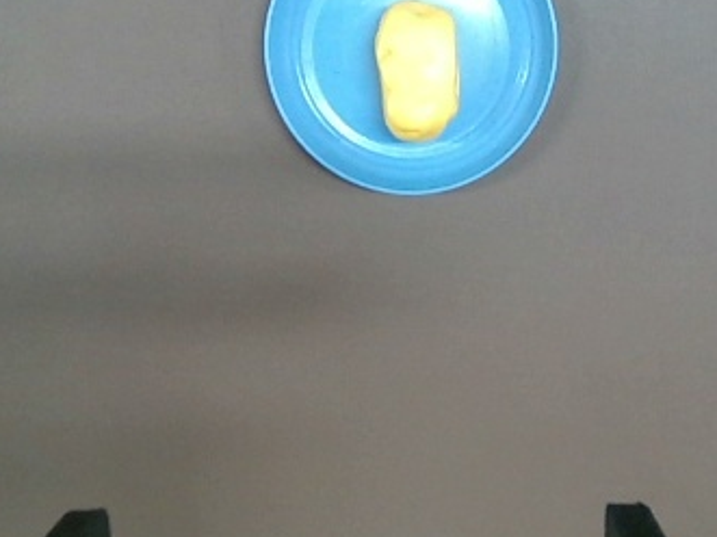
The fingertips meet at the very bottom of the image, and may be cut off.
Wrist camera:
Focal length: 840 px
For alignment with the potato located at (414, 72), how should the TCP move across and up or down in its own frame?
right: 1.5 centimeters and up: 10.7 centimeters
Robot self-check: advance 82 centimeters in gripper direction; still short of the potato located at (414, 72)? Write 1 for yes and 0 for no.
0
